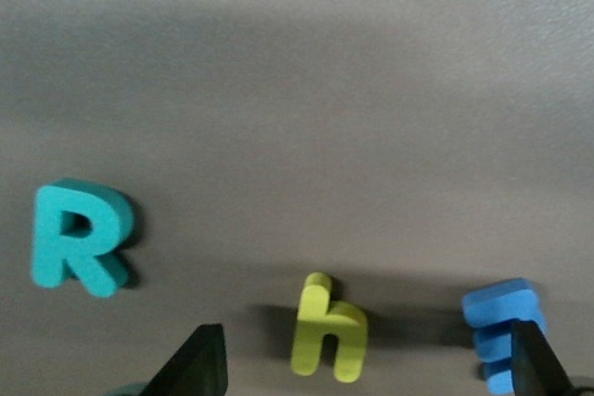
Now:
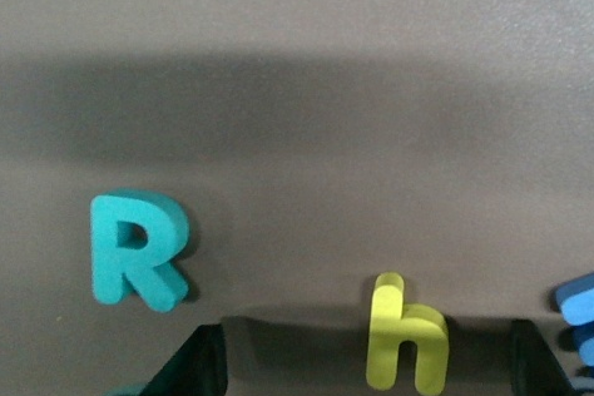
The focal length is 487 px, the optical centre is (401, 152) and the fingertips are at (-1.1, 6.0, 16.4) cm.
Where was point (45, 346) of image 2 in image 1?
out of view
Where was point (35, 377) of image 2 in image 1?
out of view
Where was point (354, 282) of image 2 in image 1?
[285, 278]
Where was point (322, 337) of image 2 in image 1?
[251, 325]
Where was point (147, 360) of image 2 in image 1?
[81, 340]
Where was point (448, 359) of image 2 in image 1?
[365, 350]
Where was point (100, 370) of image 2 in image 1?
[33, 349]
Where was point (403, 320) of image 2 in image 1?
[328, 316]
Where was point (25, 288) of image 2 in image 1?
out of view
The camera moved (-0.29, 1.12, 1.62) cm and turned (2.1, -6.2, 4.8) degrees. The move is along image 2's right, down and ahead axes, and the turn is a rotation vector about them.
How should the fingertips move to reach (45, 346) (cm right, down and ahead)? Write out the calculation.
Same point in image 1: out of view, so can't triangulate
Depth by eye ≈ 15.8 cm
Right of the camera ≈ -11.7 cm
Down from the camera ≈ 6.4 cm
Offset = (right, down, depth) - fingertips = (-11.7, 6.4, 15.8) - (-1.1, 6.0, 16.4) = (-10.6, 0.4, -0.6) cm
Between the fingers? no
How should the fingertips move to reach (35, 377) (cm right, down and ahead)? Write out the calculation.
Same point in image 1: out of view, so can't triangulate
Depth by eye ≈ 16.0 cm
Right of the camera ≈ -12.2 cm
Down from the camera ≈ 7.5 cm
Offset = (right, down, depth) - fingertips = (-12.2, 7.5, 16.0) - (-1.1, 6.0, 16.4) = (-11.1, 1.5, -0.4) cm
Between the fingers? no
